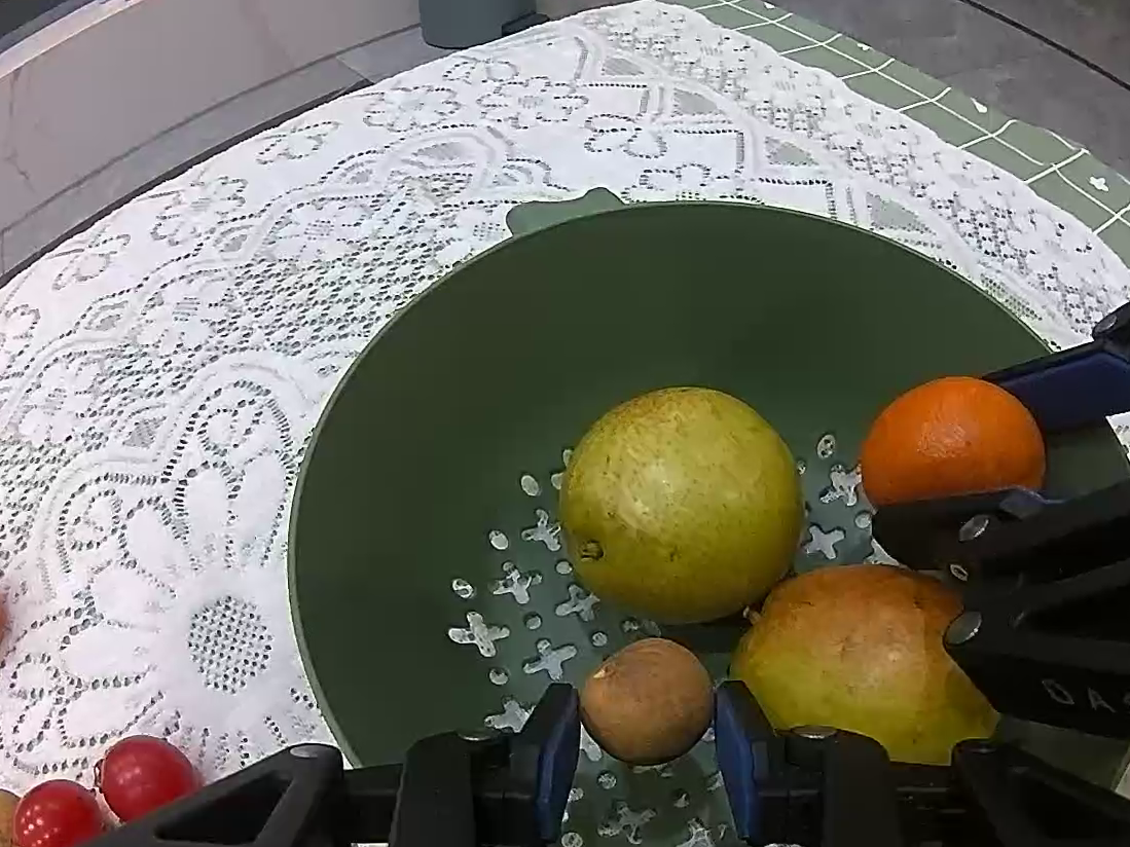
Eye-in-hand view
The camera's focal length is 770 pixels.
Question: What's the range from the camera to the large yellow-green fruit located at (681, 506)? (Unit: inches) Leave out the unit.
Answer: 7.1

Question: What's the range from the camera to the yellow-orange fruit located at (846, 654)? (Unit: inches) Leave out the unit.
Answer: 6.6

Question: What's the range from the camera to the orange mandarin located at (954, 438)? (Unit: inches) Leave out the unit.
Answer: 6.5

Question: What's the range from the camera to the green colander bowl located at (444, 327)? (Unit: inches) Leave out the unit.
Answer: 7.4

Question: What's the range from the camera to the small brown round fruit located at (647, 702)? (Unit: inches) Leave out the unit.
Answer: 5.6

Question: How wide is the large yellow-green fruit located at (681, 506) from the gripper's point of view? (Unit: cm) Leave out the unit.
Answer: 6.2

